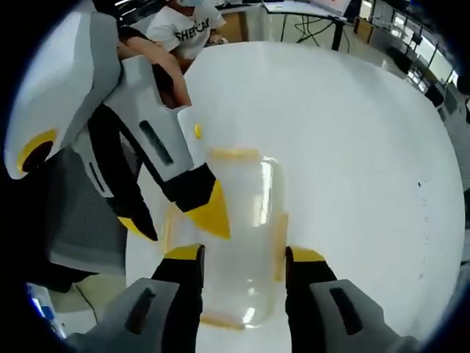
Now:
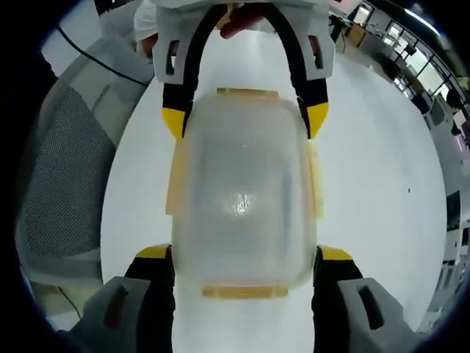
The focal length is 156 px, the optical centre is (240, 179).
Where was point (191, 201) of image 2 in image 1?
hidden
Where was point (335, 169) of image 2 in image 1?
[335, 166]
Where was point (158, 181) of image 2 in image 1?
hidden
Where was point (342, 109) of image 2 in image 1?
[344, 110]
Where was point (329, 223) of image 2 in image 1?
[330, 216]
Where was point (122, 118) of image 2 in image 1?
hidden
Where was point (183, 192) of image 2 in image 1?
hidden
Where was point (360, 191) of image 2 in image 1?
[363, 186]
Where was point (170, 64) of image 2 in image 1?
moved
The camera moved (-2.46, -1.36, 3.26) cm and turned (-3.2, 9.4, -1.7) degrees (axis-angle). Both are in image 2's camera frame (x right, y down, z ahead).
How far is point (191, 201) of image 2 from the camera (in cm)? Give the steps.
In image 1: hidden, so can't triangulate
Estimated depth ≈ 11.5 cm
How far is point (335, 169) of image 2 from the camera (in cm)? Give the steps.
In image 1: (335, 166)
Lens distortion: too large to triangulate
Estimated depth ≈ 19.4 cm
